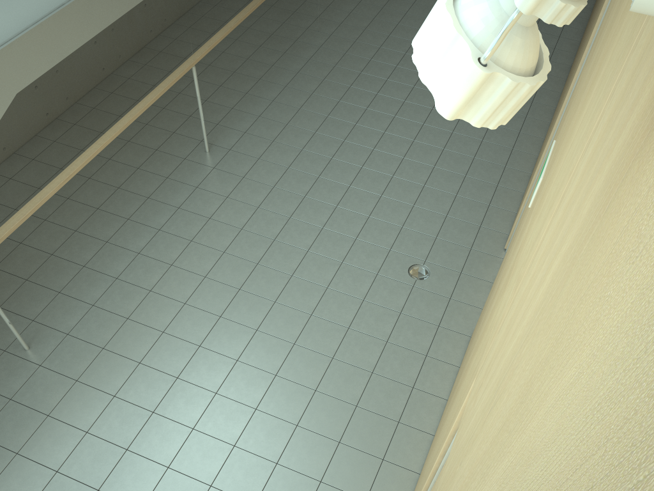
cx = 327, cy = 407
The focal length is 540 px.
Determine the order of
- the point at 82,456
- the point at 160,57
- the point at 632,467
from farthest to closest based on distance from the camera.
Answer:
1. the point at 160,57
2. the point at 82,456
3. the point at 632,467

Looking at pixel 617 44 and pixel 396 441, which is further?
pixel 396 441

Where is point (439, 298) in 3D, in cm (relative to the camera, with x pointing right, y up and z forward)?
(93, 91, 448)

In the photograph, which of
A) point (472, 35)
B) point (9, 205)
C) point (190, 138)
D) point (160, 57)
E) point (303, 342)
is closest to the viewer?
point (472, 35)

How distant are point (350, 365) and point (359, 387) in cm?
21

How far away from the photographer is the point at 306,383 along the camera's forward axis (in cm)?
400

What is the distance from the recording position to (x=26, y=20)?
3.27m

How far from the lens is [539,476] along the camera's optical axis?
38cm

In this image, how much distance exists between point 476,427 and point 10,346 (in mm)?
4106

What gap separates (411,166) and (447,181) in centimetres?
40

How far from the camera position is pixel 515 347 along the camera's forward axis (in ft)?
2.81

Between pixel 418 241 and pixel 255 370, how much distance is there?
6.46 feet

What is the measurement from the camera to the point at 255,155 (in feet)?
17.7

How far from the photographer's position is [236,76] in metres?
6.12

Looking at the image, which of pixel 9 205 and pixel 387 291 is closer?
pixel 387 291

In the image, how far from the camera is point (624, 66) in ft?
2.78

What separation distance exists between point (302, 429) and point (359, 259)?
5.72 ft

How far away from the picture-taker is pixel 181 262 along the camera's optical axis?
4594mm

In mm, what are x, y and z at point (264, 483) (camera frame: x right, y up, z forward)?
(-415, -494, 3583)

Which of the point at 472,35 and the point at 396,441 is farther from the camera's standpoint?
the point at 396,441

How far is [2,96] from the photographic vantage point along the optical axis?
129 inches

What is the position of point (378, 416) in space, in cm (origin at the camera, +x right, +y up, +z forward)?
(37, -6, 388)

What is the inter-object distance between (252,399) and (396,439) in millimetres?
1067
